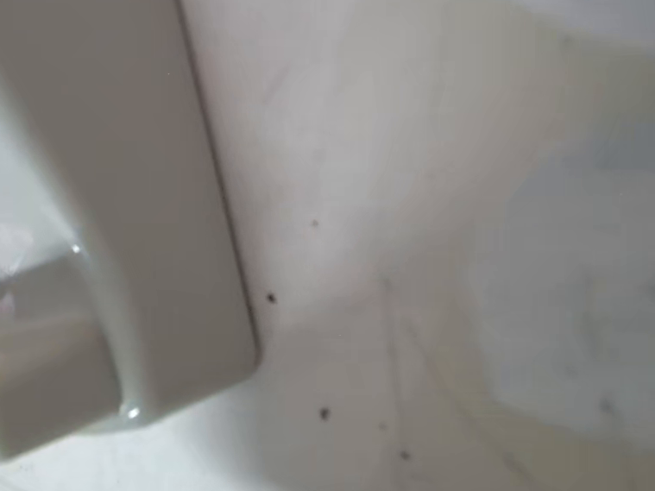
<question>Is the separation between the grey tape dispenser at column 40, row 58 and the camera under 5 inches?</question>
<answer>yes</answer>
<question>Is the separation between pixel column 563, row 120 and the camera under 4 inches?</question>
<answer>yes</answer>
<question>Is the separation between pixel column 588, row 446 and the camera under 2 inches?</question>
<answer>no</answer>
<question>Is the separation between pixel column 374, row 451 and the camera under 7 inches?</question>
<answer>yes</answer>
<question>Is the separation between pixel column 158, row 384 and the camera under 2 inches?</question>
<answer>no</answer>
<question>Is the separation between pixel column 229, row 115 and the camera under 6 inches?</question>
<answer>yes</answer>
